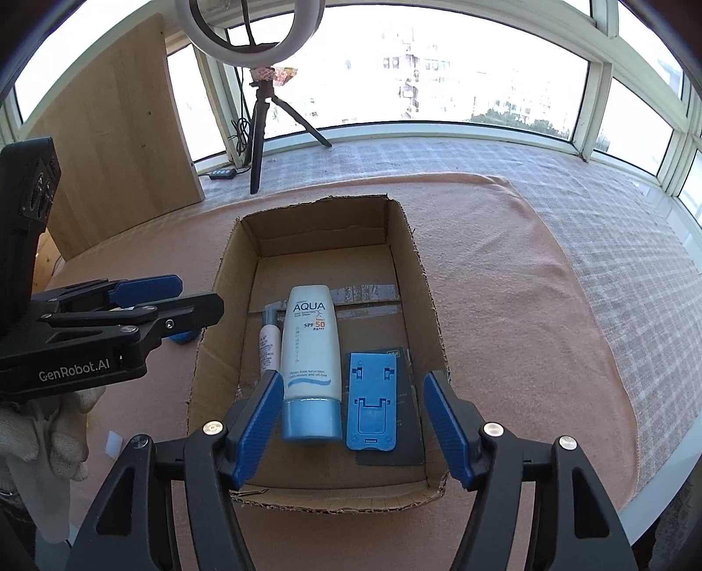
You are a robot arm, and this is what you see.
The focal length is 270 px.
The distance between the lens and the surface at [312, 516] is 16.1 cm.
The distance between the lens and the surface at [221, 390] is 19.4 cm.
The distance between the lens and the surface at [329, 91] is 42.7 cm.
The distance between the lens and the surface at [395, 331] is 24.1 cm.
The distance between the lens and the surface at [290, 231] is 28.4 cm.
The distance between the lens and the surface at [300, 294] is 24.4 cm.
